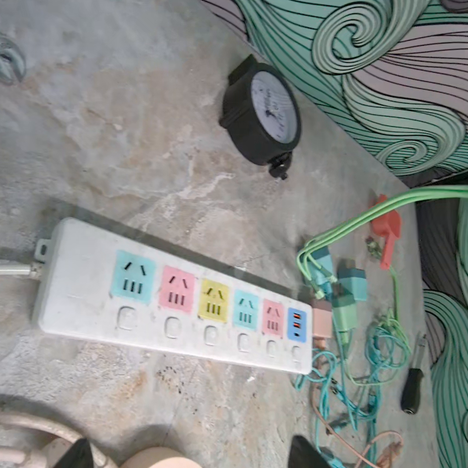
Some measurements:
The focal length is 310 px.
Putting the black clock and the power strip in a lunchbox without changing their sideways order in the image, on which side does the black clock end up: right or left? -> Right
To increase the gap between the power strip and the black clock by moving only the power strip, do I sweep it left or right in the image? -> Left
